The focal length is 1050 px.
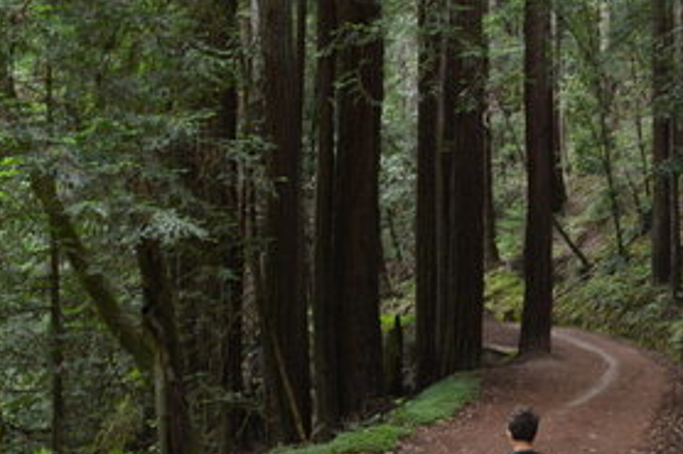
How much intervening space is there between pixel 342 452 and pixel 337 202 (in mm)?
5291

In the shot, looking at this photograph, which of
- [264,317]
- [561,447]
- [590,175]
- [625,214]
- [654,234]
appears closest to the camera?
[561,447]

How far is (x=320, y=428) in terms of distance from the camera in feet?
56.7

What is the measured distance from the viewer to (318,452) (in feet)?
43.9

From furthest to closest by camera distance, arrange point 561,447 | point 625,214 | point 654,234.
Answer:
point 625,214 → point 654,234 → point 561,447

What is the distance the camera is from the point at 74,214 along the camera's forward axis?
1173 centimetres

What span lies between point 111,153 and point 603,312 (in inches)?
835

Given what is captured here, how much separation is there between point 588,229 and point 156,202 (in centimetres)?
2725

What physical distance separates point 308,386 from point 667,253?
44.5ft

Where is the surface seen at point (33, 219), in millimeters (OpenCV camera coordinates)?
(-3825, -71, 13971)

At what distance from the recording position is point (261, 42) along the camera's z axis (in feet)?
56.8

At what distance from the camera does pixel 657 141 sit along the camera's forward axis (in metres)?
25.7

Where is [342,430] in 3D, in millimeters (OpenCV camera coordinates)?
(34, 3369, 17358)

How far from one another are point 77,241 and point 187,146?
2991 mm

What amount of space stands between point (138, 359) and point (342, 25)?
6.88 metres

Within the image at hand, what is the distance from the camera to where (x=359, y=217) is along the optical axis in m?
17.7

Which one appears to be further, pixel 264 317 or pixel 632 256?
pixel 632 256

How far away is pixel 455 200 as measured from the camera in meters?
20.0

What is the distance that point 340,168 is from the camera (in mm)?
17628

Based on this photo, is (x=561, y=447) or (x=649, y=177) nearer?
(x=561, y=447)

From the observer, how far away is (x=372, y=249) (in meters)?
17.9

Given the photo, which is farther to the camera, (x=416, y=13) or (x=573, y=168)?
(x=573, y=168)

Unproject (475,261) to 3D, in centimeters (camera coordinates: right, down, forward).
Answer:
(253, 65, 1970)
